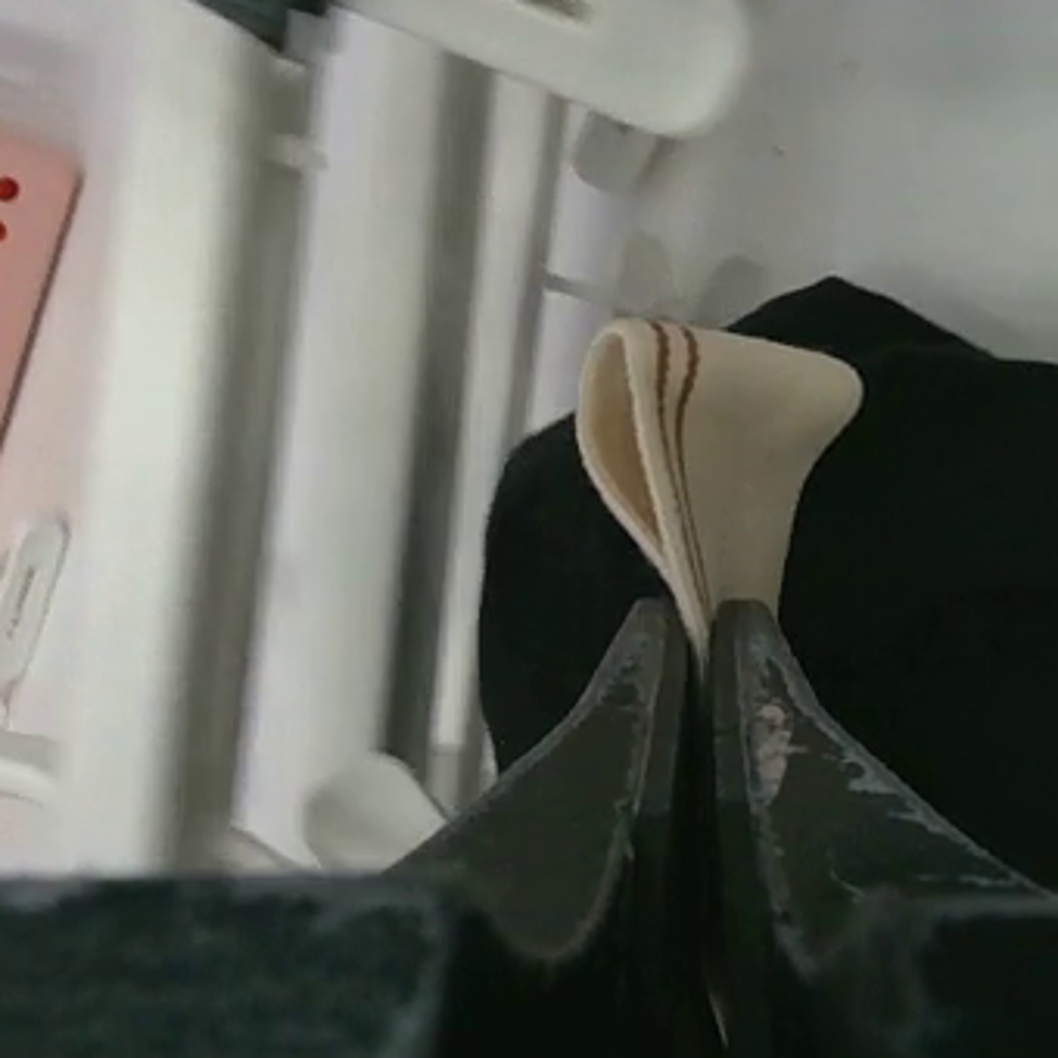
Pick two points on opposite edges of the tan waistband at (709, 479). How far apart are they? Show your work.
Actual size ≈ 2.8 cm
Opposite edges: (574, 423), (796, 515)
Size in the image = √((796 - 574)² + (515 - 423)²) = 240 px
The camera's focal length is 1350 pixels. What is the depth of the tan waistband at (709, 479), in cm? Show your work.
Distance = focal length × actual size / size in the image = 1350 × 2.8 / 240 = 15.7 cm
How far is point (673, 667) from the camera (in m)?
0.119
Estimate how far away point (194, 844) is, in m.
0.136
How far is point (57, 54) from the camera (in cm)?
49.7
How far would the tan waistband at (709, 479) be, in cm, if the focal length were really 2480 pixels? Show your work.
Distance = focal length × actual size / size in the image = 2480 × 2.8 / 240 = 28.9 cm
